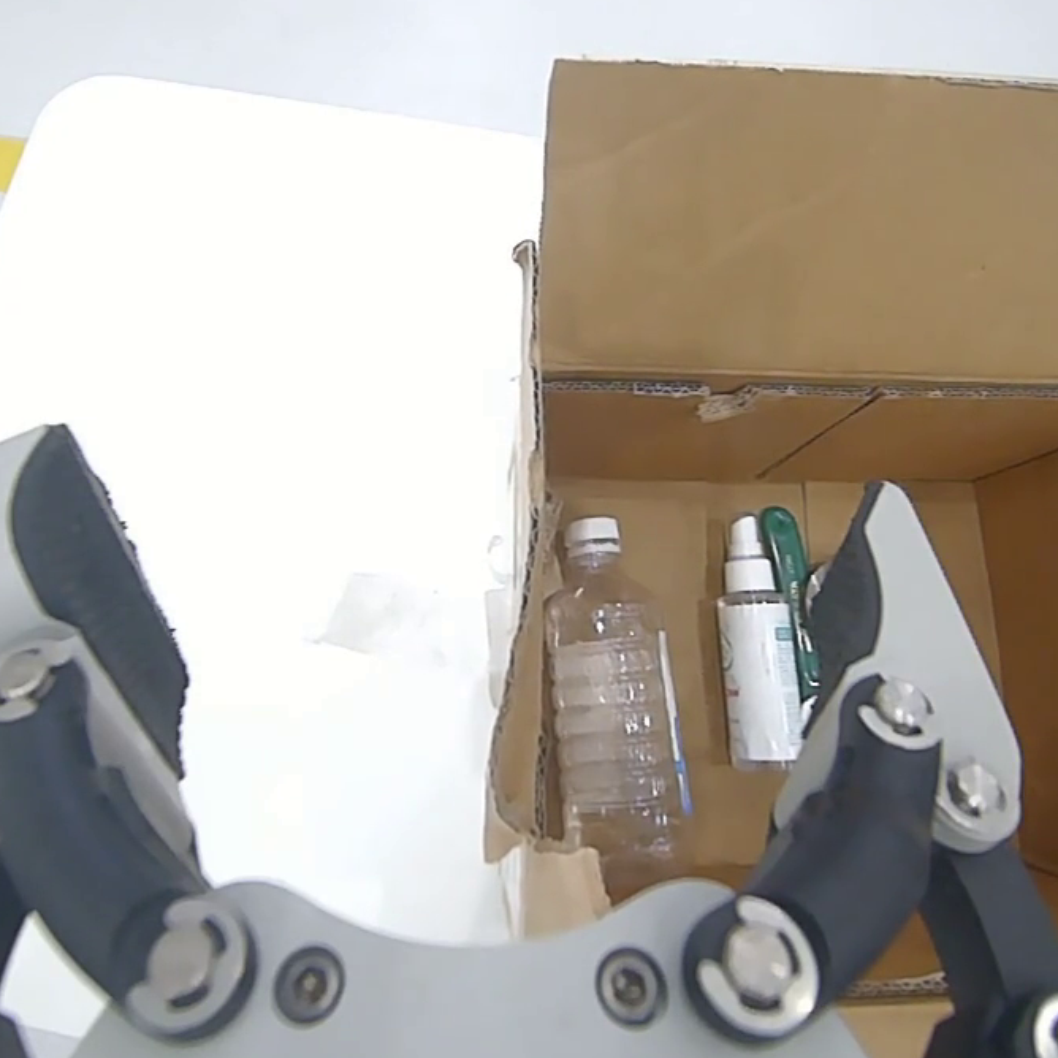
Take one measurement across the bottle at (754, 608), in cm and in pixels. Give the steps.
Physical size ≈ 13.7 cm
Opposite edges: (746, 515), (768, 765)
Size in the image = √((768 - 746)² + (765 - 515)²) = 251 px
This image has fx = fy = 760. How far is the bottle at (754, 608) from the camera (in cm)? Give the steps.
Depth = focal length · physical size / size in the image = 760 · 13.7 / 251 = 41.5 cm
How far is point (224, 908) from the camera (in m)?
0.06
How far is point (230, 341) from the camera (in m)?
0.49
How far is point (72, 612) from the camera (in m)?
0.09
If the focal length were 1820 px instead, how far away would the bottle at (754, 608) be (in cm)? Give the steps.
Depth = focal length · physical size / size in the image = 1820 · 13.7 / 251 = 99.3 cm
